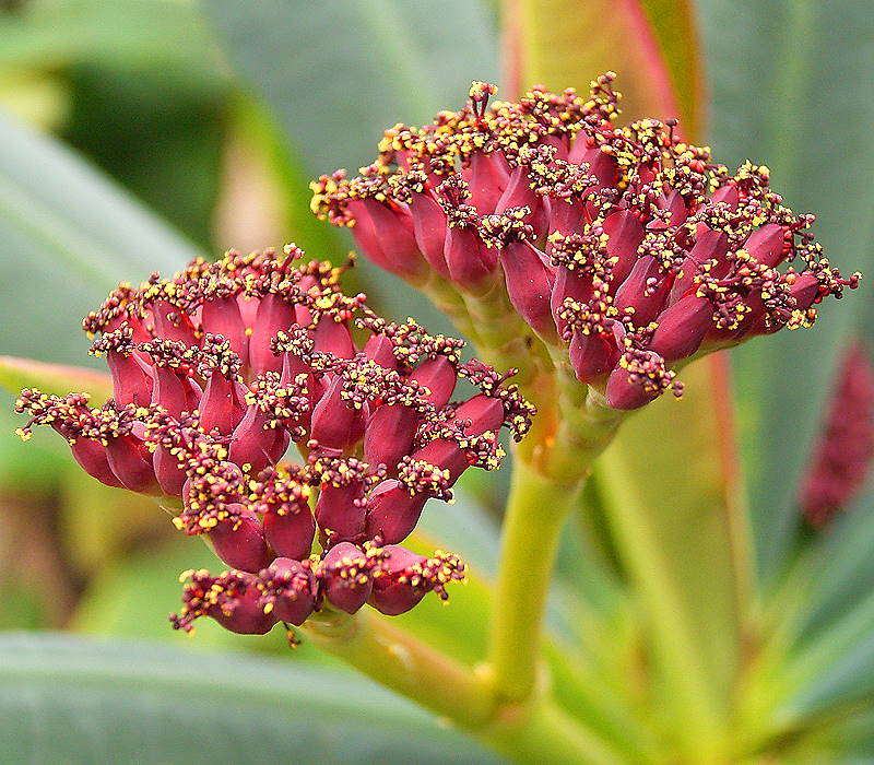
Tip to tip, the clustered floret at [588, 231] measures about 0.04 m.
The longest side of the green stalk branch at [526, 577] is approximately 0.02 m.
